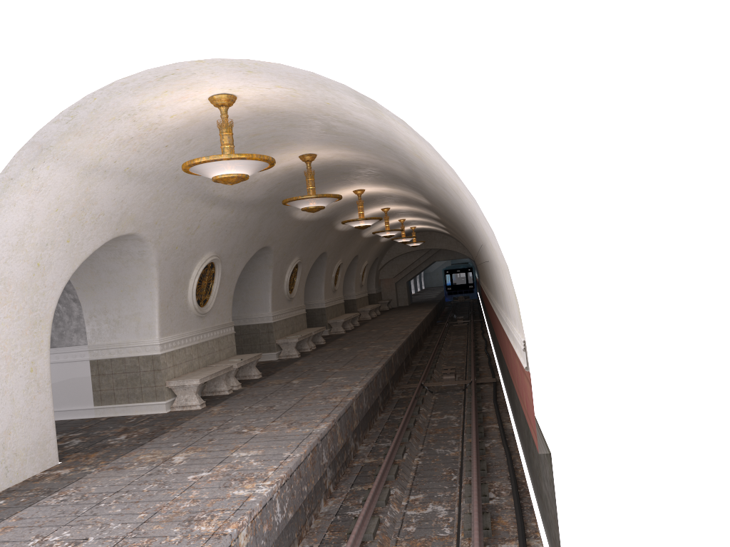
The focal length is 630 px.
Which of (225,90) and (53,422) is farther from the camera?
(53,422)

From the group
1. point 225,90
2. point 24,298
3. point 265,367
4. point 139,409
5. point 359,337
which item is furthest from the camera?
point 359,337

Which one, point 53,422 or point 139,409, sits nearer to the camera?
point 53,422

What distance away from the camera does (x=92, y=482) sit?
6.79 m

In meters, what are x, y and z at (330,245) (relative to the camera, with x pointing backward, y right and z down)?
(-20.92, -1.14, -0.93)

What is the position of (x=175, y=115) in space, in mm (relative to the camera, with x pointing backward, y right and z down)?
(-7119, -2131, -1778)

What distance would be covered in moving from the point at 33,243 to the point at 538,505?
21.4 feet

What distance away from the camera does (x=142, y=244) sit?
9610 millimetres

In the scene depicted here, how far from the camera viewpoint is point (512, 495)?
313 inches

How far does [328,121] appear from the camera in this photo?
7872 mm

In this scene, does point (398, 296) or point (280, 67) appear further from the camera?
point (398, 296)

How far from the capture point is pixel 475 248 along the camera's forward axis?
15.2 meters

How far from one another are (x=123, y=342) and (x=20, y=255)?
383 cm

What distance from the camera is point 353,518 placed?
304 inches

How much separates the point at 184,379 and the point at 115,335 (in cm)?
137

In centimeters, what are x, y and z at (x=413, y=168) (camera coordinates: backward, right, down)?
(-924, 71, -154)

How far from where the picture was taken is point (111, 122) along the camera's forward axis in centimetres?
659

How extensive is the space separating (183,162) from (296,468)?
437 cm

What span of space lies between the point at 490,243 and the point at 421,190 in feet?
19.9

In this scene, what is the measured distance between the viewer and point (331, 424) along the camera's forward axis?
28.0 feet

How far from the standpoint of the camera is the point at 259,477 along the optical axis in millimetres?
6359

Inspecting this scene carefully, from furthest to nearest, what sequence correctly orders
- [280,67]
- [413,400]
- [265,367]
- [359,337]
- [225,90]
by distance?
[359,337]
[265,367]
[413,400]
[225,90]
[280,67]

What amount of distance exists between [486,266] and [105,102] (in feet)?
26.7
